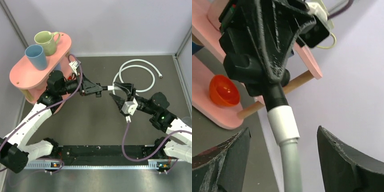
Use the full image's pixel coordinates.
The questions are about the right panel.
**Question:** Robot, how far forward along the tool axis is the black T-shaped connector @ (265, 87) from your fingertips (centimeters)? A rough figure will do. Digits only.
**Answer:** 4

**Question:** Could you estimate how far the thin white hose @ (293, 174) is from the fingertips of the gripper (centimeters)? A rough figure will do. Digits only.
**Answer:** 3

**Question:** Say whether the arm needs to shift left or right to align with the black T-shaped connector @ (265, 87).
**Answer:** left

